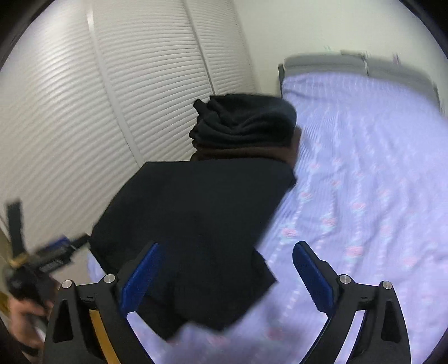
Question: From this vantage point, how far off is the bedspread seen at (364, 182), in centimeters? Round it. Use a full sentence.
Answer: Relative to the camera, the bedspread seen at (364, 182) sits at a depth of 24 cm.

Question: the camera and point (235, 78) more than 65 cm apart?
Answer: yes

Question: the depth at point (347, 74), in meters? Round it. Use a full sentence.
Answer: Point (347, 74) has a depth from the camera of 1.00 m.

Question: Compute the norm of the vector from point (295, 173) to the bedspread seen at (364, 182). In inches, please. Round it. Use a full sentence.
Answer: In the real scene, point (295, 173) and the bedspread seen at (364, 182) are separated by 6 in, point to point.

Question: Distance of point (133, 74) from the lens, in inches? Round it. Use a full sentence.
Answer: The depth of point (133, 74) is 29 in.

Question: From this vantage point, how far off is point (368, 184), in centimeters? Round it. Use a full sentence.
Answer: From the lens, point (368, 184) is about 24 cm away.

